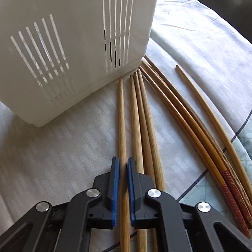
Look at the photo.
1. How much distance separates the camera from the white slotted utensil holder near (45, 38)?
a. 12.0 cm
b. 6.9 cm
b.
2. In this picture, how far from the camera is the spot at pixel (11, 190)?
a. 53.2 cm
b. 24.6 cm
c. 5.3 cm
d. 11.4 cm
d.
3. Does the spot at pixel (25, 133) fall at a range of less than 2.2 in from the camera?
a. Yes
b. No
b.
